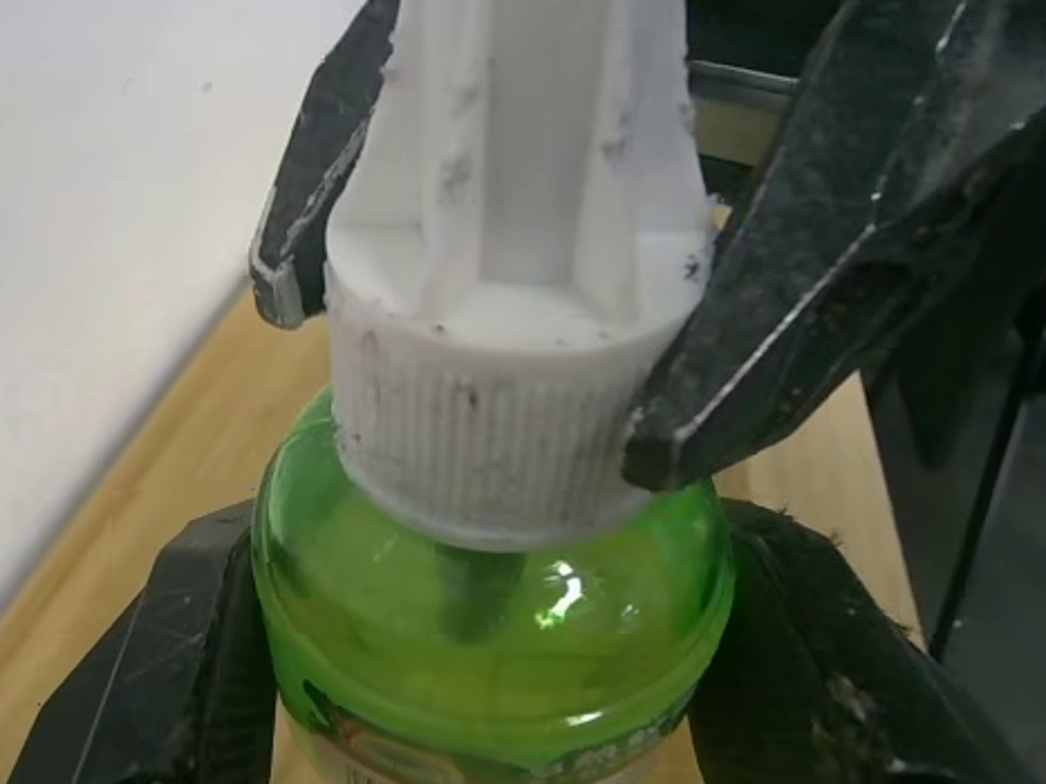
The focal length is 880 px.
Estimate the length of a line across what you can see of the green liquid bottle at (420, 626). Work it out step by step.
Real size ≈ 3.6 cm
Edge pixels: (257, 587), (690, 693)
Apparent size = sqrt((690 - 257)^2 + (693 - 587)^2) = 446 px
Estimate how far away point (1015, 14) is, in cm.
6.2
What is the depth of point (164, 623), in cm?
6.8
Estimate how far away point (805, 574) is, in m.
0.070
